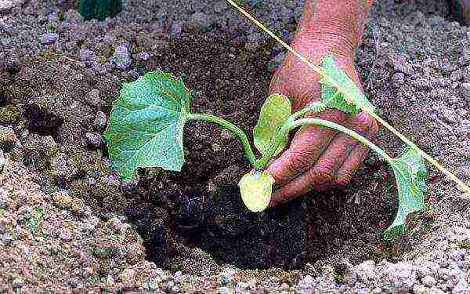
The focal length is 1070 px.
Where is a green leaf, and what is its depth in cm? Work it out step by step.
Location: (148, 124)
Edges: (127, 179), (168, 74)
Span in pixels = √((168 − 127)² + (179 − 74)²) = 113 px
Real span ≈ 9.7 cm
Distance from the camera = focal length × real span ÷ span in pixels = 1070 × 9.7 ÷ 113 = 91.8 cm
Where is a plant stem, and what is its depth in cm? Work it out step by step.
Location: (316, 122)
Edges: (276, 136), (392, 158)
Span in pixels = √((392 − 276)² + (158 − 136)²) = 118 px
Real span ≈ 10.1 cm
Distance from the camera = focal length × real span ÷ span in pixels = 1070 × 10.1 ÷ 118 = 91.6 cm
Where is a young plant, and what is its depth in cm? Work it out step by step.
Location: (170, 112)
Edges: (111, 119), (419, 157)
Span in pixels = √((419 − 111)² + (157 − 119)²) = 310 px
Real span ≈ 26.8 cm
Distance from the camera = focal length × real span ÷ span in pixels = 1070 × 26.8 ÷ 310 = 92.5 cm
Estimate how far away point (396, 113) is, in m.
1.086
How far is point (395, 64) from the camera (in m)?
1.131
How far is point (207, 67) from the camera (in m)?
1.136
